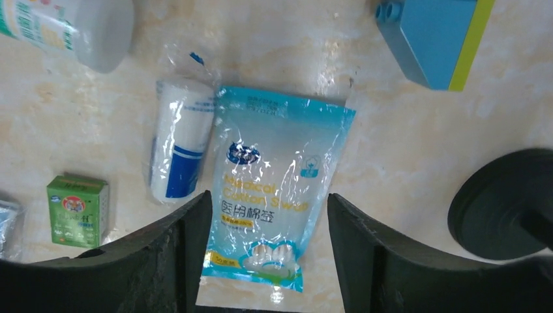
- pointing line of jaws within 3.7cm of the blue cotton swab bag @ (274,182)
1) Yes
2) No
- 2
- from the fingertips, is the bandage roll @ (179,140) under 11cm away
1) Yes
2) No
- 1
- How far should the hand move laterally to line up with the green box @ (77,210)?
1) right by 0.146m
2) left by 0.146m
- 2
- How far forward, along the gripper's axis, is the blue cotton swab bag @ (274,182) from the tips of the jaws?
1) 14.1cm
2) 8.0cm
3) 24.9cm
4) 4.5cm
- 4
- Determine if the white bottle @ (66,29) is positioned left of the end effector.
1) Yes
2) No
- 1
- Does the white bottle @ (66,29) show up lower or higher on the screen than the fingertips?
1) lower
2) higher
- 2
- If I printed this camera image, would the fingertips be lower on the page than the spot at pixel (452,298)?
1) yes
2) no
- 2
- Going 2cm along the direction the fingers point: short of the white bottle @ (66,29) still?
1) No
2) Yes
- 2
